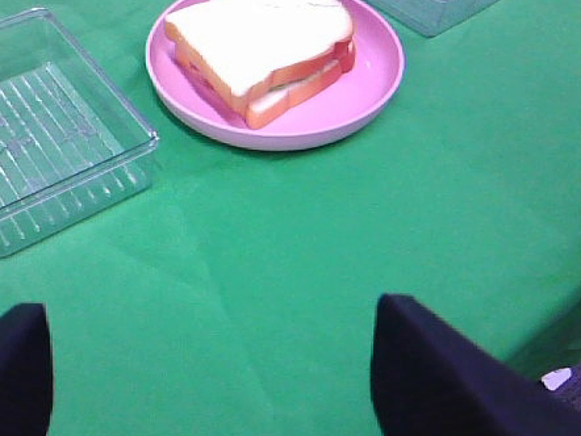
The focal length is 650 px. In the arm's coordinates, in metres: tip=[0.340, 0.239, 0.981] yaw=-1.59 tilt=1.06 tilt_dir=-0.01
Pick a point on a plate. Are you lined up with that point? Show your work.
Plate: at (334, 113)
Going straight down, the gripper lands: below the image
Gap right in the image ≈ 0.107 m
Gap up in the image ≈ 0.317 m
Image right, in the arm's axes = (cos(yaw), sin(yaw)) = (cos(-1.59), sin(-1.59)) = (-0.019, -1.000)
Image up, in the arm's axes = (-sin(yaw), cos(yaw)) = (1.000, -0.019)
Move = gap right × image right + gap up × image up = 0.107 × (-0.019, -1.000) + 0.317 × (1.000, -0.019) = (0.315, -0.113) m
Target = tip + move = (0.340, 0.239) + (0.315, -0.113) = (0.655, 0.126) m
Distance to move = √(0.315² + (-0.113)²) = 0.335 m
Lined up (within 0.02 m)? 0.335 ≥ 0.02, so no
